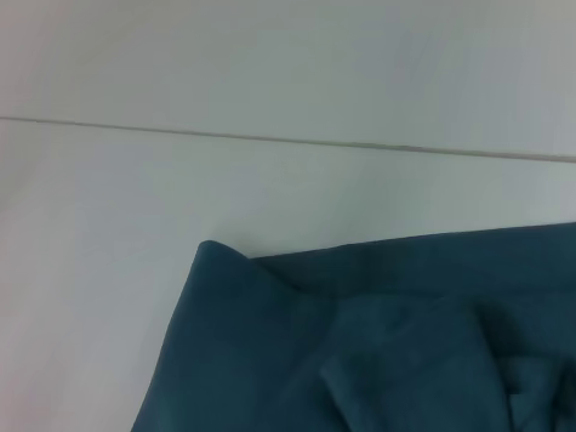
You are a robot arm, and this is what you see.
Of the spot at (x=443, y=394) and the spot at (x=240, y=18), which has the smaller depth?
the spot at (x=443, y=394)
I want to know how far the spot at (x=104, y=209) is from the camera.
53.5 cm
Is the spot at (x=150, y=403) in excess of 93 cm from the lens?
no
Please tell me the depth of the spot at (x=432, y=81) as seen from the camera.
45.6 cm
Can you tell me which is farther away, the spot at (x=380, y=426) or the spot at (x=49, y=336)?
the spot at (x=49, y=336)
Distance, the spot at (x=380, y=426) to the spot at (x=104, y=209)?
28.5 cm
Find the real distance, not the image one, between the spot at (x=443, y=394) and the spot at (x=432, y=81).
20.8 cm
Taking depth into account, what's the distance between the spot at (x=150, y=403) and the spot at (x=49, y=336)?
13.2 cm
